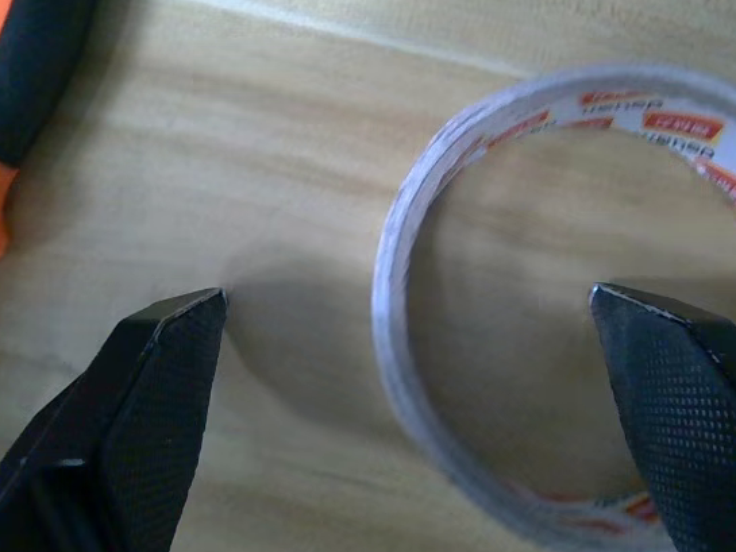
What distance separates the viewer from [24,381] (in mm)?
104

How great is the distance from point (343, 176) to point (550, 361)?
2.19 inches

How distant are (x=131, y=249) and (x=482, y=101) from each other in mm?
75

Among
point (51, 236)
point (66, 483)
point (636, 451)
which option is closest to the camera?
point (66, 483)

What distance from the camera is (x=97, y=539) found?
0.196ft

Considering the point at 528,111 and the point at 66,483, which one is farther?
the point at 528,111

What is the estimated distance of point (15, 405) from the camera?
0.104 meters

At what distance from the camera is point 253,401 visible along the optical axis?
105mm

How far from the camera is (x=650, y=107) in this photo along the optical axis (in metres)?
0.100

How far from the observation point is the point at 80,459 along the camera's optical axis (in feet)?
0.184

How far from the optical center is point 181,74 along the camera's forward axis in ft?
0.360

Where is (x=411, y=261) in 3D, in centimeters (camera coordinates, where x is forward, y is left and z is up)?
(10.5, -0.8, 0.3)

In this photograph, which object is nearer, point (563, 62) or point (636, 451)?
point (636, 451)

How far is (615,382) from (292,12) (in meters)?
0.096

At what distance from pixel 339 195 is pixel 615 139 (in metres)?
0.057

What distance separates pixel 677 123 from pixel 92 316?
0.120 m

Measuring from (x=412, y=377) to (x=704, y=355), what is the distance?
0.046 meters

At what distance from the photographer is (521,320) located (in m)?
0.106

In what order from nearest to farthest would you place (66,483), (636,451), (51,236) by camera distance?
(66,483), (636,451), (51,236)

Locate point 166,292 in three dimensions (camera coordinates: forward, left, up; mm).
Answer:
(106, 40, -3)

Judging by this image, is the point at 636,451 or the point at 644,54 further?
the point at 644,54

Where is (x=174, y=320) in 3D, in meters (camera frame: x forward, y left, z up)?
(0.077, 0.028, -0.006)

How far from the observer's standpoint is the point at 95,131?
0.350ft
